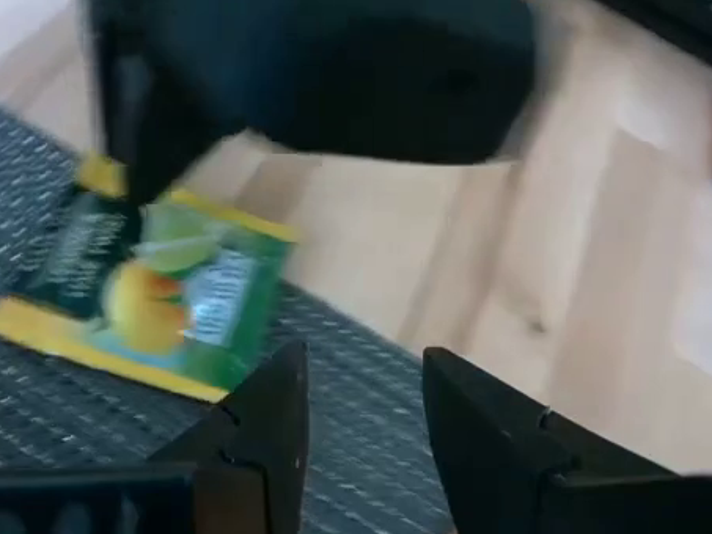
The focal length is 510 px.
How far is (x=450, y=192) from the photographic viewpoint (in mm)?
213

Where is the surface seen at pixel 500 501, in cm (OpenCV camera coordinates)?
(2.0, 3.3, 7.2)

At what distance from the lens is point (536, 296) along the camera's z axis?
204mm

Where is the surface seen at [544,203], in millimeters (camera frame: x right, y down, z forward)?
(81, -27, 225)

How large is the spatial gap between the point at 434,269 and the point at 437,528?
0.089 metres

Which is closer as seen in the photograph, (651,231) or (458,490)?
(458,490)

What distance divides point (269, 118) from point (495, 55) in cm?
3.6

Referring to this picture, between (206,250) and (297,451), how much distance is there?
0.102 m

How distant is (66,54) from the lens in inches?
7.44

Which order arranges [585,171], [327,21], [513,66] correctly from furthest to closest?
1. [585,171]
2. [513,66]
3. [327,21]

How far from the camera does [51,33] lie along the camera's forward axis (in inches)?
7.51

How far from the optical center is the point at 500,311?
19.6 cm

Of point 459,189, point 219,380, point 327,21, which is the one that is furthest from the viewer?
point 459,189

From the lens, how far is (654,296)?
0.220 m

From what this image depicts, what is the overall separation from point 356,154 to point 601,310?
0.168 m

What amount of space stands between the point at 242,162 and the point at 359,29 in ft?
0.449

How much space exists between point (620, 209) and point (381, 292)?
12.6cm

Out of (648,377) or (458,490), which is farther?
(648,377)

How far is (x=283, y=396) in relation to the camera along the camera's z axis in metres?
0.079

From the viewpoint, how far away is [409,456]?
163 mm

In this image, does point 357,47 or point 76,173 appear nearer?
point 357,47

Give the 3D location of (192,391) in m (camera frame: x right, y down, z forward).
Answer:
(-0.050, 0.038, 0.151)

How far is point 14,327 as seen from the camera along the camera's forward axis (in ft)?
0.474
